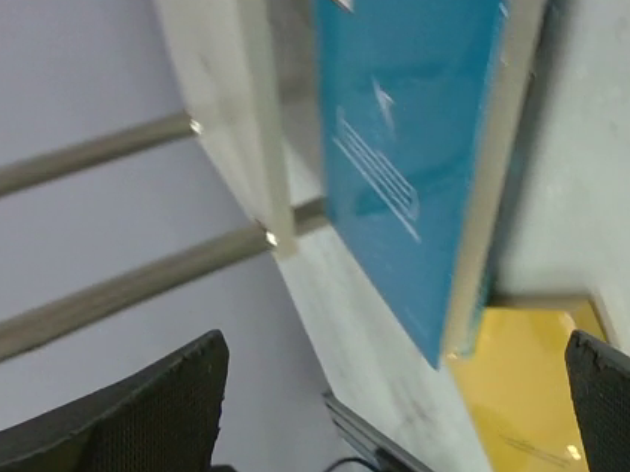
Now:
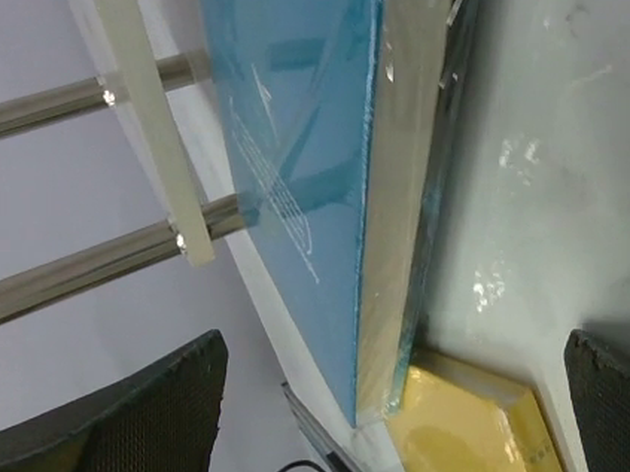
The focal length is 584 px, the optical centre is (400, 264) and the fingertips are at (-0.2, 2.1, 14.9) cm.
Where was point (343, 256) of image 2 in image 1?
[446, 222]
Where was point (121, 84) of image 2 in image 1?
[225, 108]
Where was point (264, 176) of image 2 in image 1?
[369, 167]
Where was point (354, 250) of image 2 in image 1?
[455, 218]
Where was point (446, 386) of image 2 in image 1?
[515, 316]
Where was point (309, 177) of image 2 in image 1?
[420, 163]
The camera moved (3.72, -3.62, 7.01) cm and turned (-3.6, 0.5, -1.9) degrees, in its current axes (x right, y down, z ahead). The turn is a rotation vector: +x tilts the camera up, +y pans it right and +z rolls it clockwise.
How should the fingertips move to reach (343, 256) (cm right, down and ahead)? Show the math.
In image 1: (446, 222)
Lens distortion: small
Without the rotation = (446, 222) rotated by (3.6, -0.5, 1.9) degrees = (443, 186)
Shift in x = 443 - 343 = 100 px
Pixels from centre = 443 - 400 = 43 px
Depth = (focal length × move right - pixels from centre × move ahead) / shift = (584 × 3.72 - 43 × 7.01) / 100 = (2172.48 - 301.43) / 100 = 1871.05 / 100 = 18.7 cm
Right of the camera = (x - centre x) × depth / focal length = (343 - 400) × 18.7 / 584 = -1.8 cm
Down from the camera = (y - centre y) × depth / focal length = (256 - 264) × 18.7 / 584 = -0.3 cm
From the fingertips = (right, down, depth) - fingertips = (-1.8, -0.3, 18.7) - (-0.2, 2.1, 14.9) = (-1.6, -2.4, 3.8) cm
Between the fingers? no
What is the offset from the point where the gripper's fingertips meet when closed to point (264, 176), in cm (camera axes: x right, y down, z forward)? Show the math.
In image 1: (369, 167)
Lens distortion: small
Without the rotation = (369, 167) rotated by (3.6, -0.5, 1.9) degrees = (367, 128)
Shift in x = 367 - 264 = 103 px
Pixels from centre = 367 - 400 = -33 px
Depth = (focal length × move right - pixels from centre × move ahead) / shift = (584 × 3.72 - (-33) × 7.01) / 103 = (2172.48 - (-231.33)) / 103 = 2403.81 / 103 = 23.3 cm
Right of the camera = (x - centre x) × depth / focal length = (264 - 400) × 23.3 / 584 = -5.4 cm
Down from the camera = (y - centre y) × depth / focal length = (176 - 264) × 23.3 / 584 = -3.5 cm
From the fingertips = (right, down, depth) - fingertips = (-5.4, -3.5, 23.3) - (-0.2, 2.1, 14.9) = (-5.2, -5.6, 8.4) cm
Between the fingers? no
